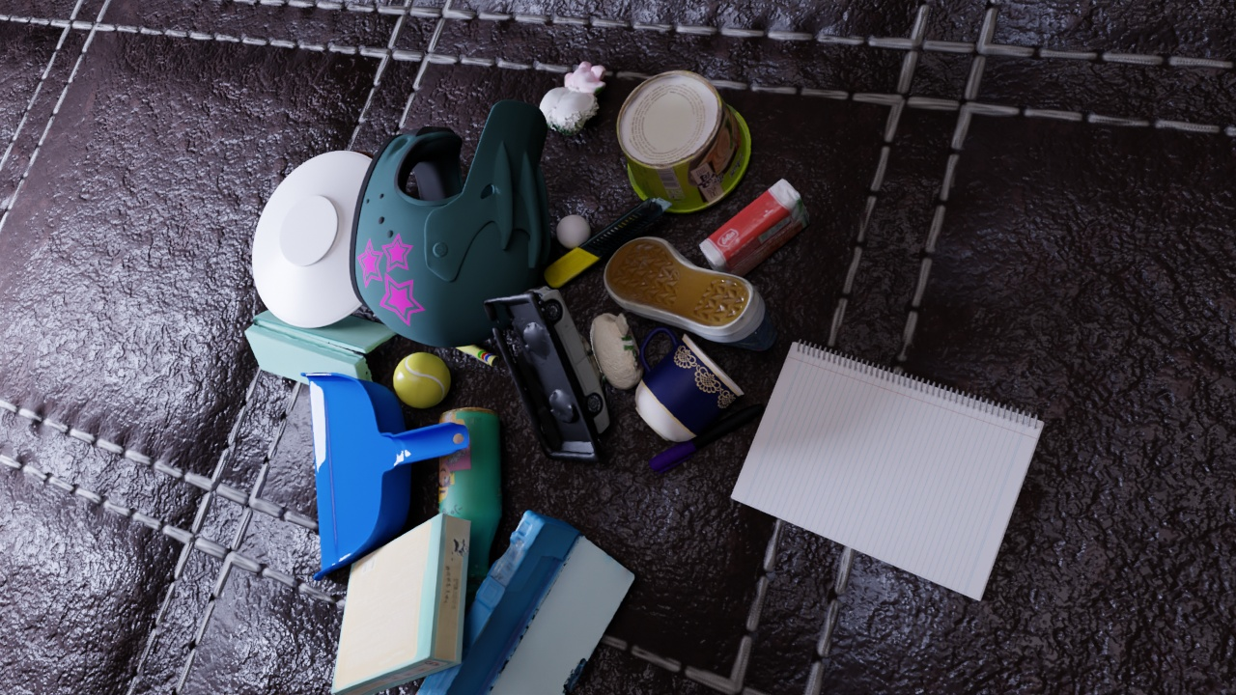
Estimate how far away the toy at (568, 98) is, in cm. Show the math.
Endpoints: (547, 124), (605, 69)
True size ≈ 9.8 cm
Size in pixels = sqrt((605 - 547)^2 + (124 - 69)^2) = 80 px
Focal length ≈ 890 px
Distance = focal length * true size / size in pixels = 890 * 9.8 / 80 = 109.0 cm
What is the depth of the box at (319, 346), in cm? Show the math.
Endpoints: (247, 329), (391, 337)
True size ≈ 18.3 cm
Size in pixels = sqrt((391 - 247)^2 + (337 - 329)^2) = 144 px
Distance = focal length * true size / size in pixels = 890 * 18.3 / 144 = 113.1 cm
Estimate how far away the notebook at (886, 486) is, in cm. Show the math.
Endpoints: (759, 421), (1012, 513)
True size ≈ 25.9 cm
Size in pixels = sqrt((1012 - 759)^2 + (513 - 421)^2) = 269 px
Distance = focal length * true size / size in pixels = 890 * 25.9 / 269 = 85.7 cm
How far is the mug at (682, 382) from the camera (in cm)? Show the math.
Endpoints: (644, 341), (718, 417)
True size ≈ 10.9 cm
Size in pixels = sqrt((718 - 644)^2 + (417 - 341)^2) = 106 px
Distance = focal length * true size / size in pixels = 890 * 10.9 / 106 = 91.5 cm
